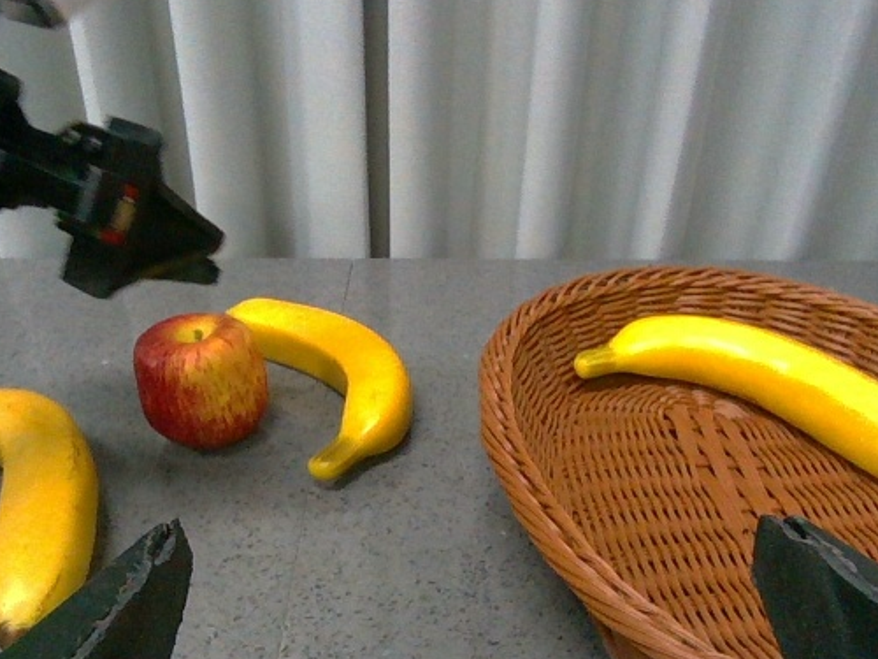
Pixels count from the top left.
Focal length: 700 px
The lateral move that lines the hand up with the brown wicker basket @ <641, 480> is 11.2 cm right.
With respect to the fingers, the long banana @ <843, 406> is located on the right.
The remaining forward travel before the fingers are even with the long banana @ <843, 406> is 21.7 cm.
